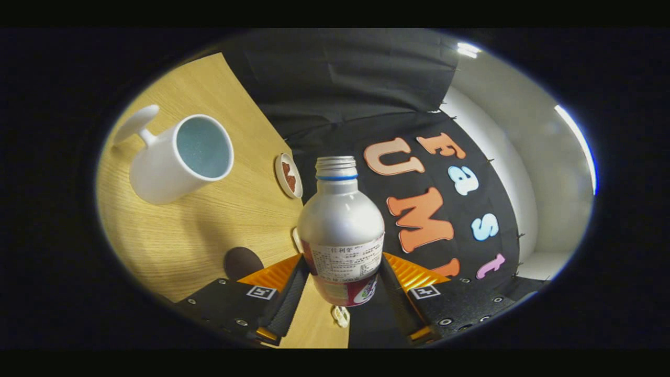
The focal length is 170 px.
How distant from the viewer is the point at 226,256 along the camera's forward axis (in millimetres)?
196

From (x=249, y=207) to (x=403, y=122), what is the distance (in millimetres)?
1042

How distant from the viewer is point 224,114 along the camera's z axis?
25.2 cm

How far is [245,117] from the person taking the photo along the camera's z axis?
14.06 inches

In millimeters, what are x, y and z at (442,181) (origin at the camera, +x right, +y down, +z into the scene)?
(561, -88, 817)

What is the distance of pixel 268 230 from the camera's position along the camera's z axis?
38.2cm

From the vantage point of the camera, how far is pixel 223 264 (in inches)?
7.15

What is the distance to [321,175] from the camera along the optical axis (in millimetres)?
106

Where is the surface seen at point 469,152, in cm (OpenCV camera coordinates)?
(84.4, -32.5, 84.9)

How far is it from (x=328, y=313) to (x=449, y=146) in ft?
3.920

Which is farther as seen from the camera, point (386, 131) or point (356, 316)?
point (386, 131)

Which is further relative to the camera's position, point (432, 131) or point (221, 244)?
point (432, 131)

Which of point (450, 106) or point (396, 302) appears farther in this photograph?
point (450, 106)

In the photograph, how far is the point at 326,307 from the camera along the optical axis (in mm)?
500

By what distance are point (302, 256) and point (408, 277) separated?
0.288 feet

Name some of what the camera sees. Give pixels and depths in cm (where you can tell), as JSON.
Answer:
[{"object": "white mug", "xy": [178, 157]}, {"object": "wooden table", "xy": [209, 220], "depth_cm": 18.6}, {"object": "coaster", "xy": [289, 175]}, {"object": "silver bottle", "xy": [342, 231], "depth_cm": 10.0}]

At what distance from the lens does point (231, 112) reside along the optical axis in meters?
0.282

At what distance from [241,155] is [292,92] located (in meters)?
0.589
